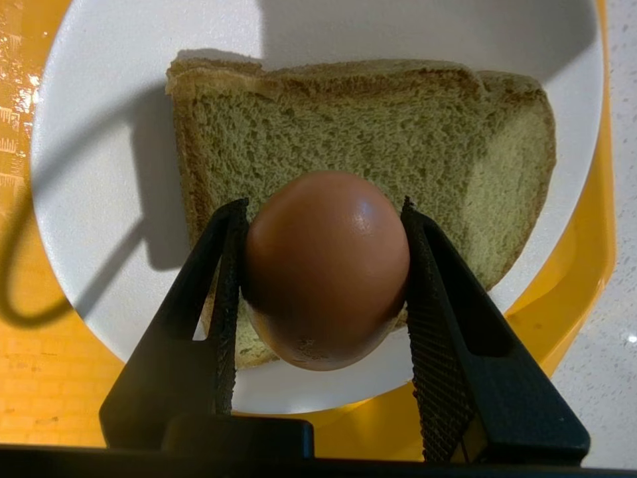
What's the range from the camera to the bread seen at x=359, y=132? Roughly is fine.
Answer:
136 mm.
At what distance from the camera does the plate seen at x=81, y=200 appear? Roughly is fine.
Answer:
120 mm.
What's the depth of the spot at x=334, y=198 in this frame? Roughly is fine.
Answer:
95 mm.
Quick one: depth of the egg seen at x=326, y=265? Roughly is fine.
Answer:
90 mm.
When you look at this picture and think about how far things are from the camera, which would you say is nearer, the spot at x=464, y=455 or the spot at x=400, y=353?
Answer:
The spot at x=464, y=455.
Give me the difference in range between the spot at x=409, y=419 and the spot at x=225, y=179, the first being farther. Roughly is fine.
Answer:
101 mm.
